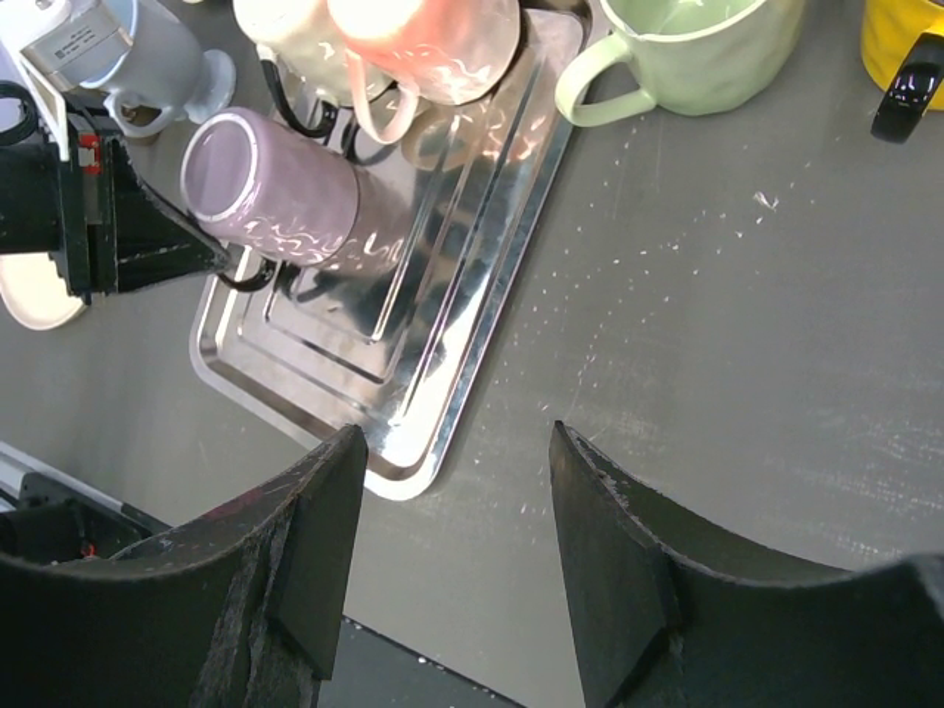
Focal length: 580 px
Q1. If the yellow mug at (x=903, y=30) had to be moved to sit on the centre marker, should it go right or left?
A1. left

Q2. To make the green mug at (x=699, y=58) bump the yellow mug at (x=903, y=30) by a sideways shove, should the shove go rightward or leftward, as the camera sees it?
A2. rightward

